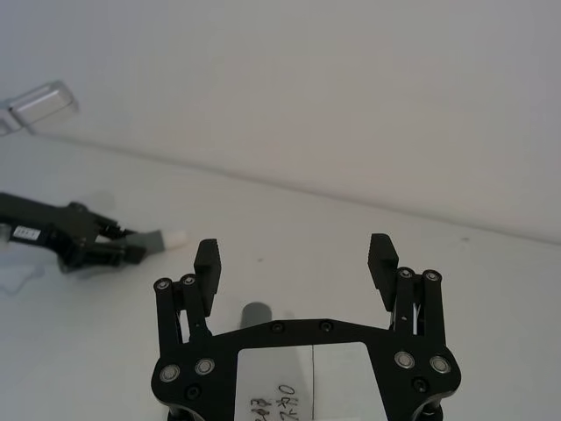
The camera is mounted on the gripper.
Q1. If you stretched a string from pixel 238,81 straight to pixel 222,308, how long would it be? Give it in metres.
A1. 0.297 metres

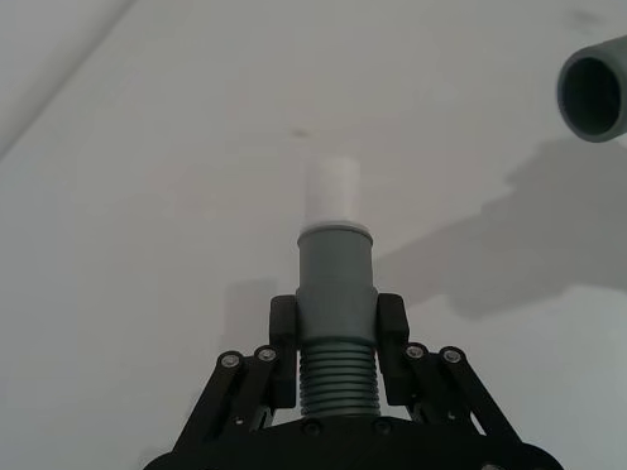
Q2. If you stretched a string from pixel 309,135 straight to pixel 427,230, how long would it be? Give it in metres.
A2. 0.091 metres

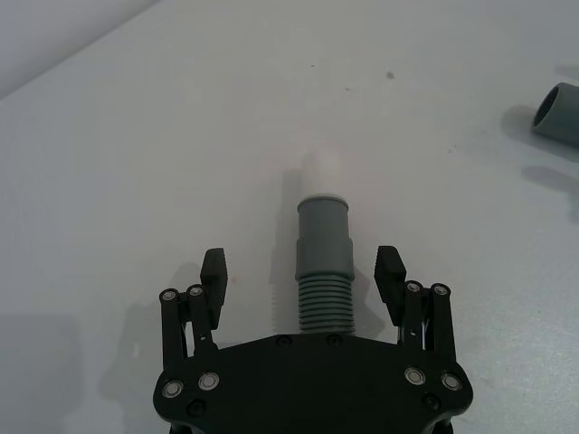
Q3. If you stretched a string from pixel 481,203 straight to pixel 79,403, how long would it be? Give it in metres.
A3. 0.213 metres

